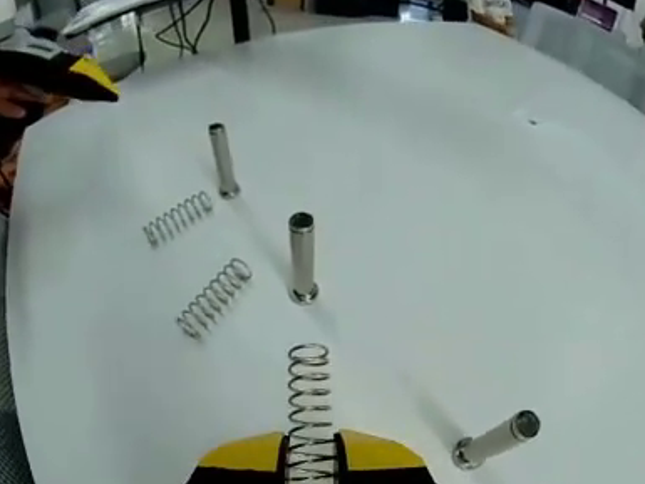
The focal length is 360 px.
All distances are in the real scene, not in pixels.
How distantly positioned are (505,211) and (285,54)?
441mm

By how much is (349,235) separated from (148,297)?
136 mm

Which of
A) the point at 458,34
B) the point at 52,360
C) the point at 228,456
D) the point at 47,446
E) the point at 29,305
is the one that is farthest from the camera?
the point at 458,34

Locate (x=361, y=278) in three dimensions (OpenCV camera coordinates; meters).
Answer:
(0.023, 0.022, 0.212)

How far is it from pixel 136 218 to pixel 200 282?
0.092 metres

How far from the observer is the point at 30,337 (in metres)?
0.172

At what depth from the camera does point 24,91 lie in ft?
0.651

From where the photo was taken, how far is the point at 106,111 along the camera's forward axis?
409mm

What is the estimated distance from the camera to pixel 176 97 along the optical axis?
413 millimetres

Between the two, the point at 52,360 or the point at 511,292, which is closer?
the point at 52,360

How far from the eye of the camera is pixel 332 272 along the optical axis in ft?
0.706

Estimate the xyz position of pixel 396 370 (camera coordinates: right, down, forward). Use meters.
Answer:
(0.039, 0.065, 0.171)

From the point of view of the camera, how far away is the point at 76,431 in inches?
5.32

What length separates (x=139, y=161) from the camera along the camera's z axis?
30.7 cm

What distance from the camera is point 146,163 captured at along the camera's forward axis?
0.304m

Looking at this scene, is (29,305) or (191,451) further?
(29,305)

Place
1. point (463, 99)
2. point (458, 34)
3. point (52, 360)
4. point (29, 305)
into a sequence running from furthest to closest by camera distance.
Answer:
point (458, 34), point (463, 99), point (29, 305), point (52, 360)

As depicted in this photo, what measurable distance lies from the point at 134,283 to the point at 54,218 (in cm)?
13.8

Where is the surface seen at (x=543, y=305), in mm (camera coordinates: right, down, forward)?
(147, 38, 200)

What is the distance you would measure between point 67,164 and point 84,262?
0.179 m

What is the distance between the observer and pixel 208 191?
270 millimetres

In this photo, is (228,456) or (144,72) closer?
(228,456)

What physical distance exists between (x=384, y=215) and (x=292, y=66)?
1.126ft
